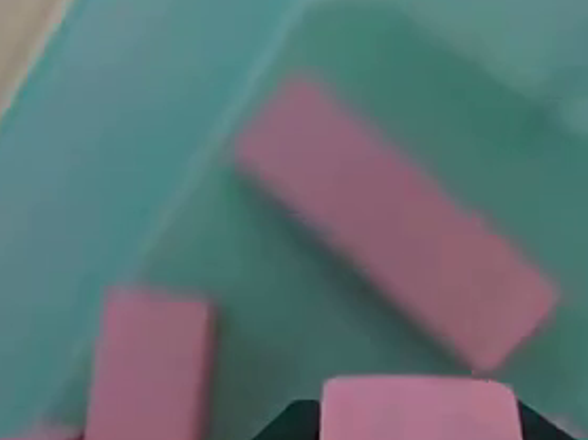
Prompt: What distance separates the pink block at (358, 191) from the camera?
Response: 0.152 m

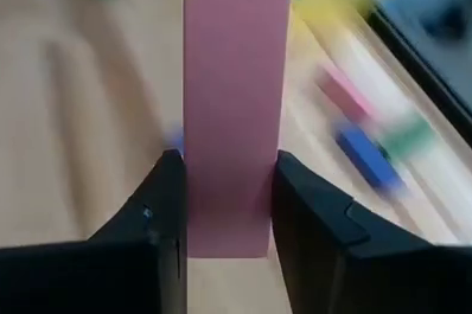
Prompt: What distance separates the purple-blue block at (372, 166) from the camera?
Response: 0.352 m

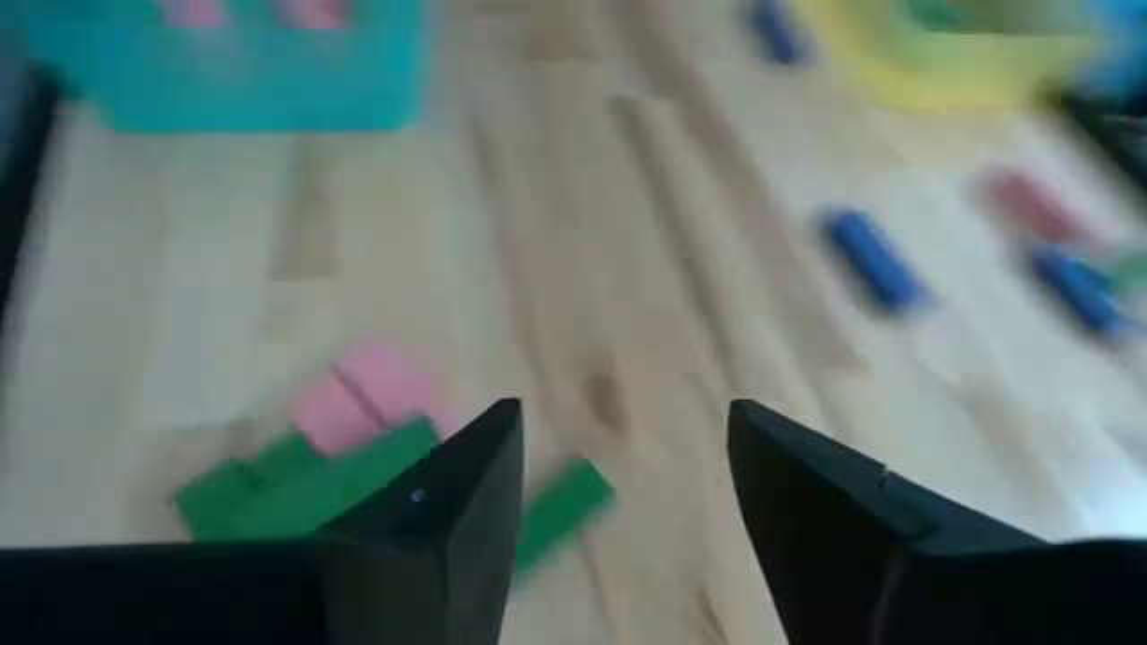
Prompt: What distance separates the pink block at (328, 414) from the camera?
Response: 0.238 m

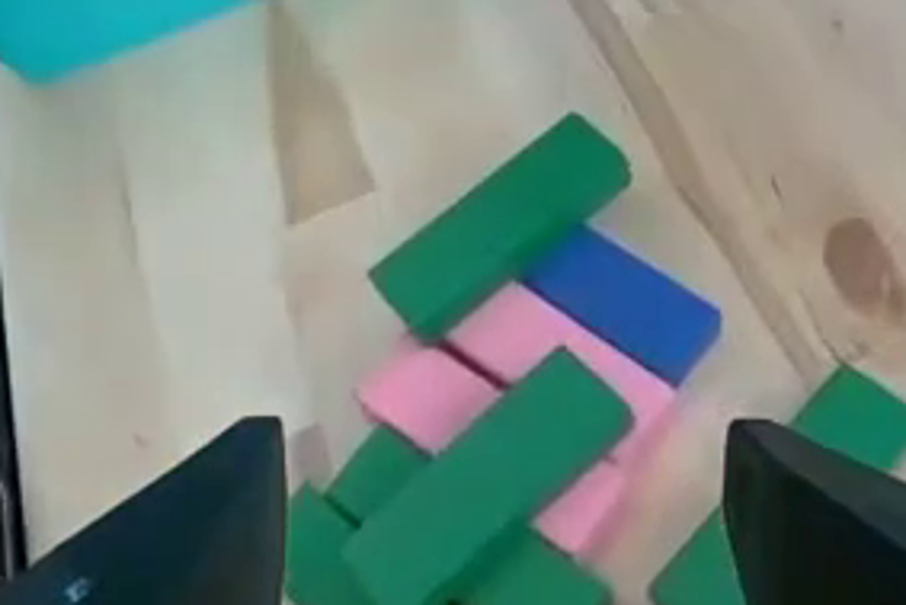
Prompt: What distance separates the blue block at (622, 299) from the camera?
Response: 0.274 m

